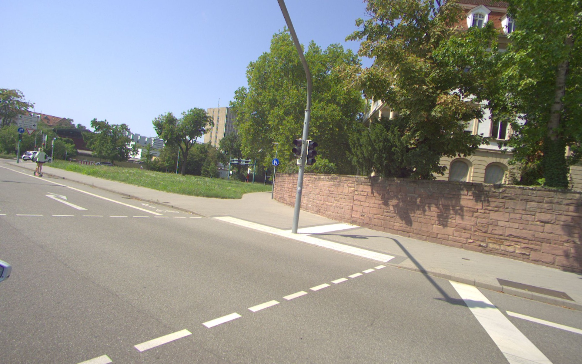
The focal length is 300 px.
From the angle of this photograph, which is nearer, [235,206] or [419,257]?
[419,257]

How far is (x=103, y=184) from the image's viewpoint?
64.7 ft

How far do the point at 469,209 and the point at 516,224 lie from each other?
4.66ft

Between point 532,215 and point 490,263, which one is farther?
point 532,215

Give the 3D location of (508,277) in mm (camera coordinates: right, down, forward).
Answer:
(5313, 2064, 7367)

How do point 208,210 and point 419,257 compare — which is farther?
point 208,210

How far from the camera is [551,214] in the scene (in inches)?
364

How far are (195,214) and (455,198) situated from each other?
394 inches

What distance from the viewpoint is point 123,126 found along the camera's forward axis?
254ft

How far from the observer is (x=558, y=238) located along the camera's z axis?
9090 mm

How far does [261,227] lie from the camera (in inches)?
424

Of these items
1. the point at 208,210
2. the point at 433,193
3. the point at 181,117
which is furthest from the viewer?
the point at 181,117

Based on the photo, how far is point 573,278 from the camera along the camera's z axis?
804cm

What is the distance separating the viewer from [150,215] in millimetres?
10292

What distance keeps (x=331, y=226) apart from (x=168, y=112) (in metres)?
41.7

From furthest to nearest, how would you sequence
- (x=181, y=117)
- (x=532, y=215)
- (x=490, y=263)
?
1. (x=181, y=117)
2. (x=532, y=215)
3. (x=490, y=263)

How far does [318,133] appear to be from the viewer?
27705 mm

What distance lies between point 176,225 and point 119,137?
8182 cm

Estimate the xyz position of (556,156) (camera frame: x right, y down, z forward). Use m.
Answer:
(8.51, -1.04, 9.65)

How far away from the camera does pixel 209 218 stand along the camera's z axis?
37.9 feet

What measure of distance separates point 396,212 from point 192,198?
11364mm

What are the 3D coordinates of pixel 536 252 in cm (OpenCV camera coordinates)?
(770, 188, 943)

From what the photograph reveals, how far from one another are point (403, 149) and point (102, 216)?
1030 centimetres
